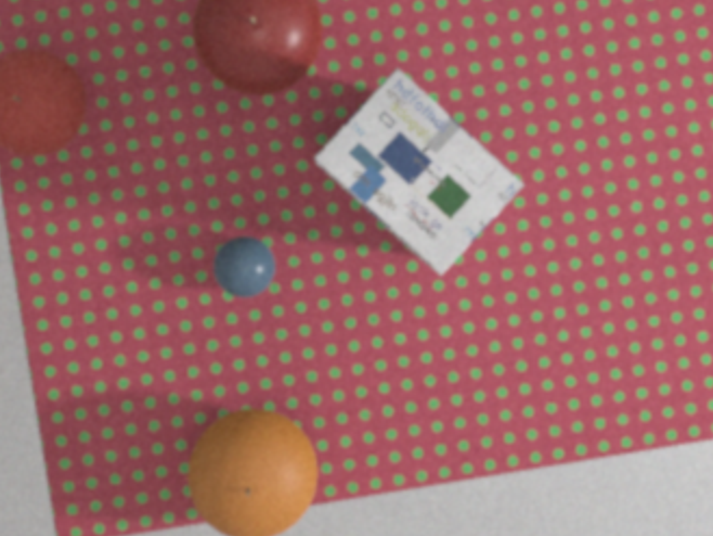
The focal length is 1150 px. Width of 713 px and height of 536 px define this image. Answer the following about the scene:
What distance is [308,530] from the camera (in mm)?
1538

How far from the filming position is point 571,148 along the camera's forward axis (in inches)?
30.03

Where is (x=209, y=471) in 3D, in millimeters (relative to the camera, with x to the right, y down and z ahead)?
(-89, 123, 704)

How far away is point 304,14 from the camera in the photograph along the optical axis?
0.690 m

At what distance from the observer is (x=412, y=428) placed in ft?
2.539

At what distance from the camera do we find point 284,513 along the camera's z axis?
70.8 cm

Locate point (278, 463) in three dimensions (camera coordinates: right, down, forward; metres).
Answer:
(-0.047, 0.117, 0.703)

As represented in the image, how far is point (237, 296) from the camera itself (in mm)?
738

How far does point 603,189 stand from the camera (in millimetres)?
765

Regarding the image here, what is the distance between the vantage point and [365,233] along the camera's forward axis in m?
0.764

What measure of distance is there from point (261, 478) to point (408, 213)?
0.653 ft

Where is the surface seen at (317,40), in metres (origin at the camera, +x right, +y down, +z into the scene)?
(-0.024, -0.140, 0.703)

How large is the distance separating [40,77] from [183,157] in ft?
0.358

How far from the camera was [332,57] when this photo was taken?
2.476ft
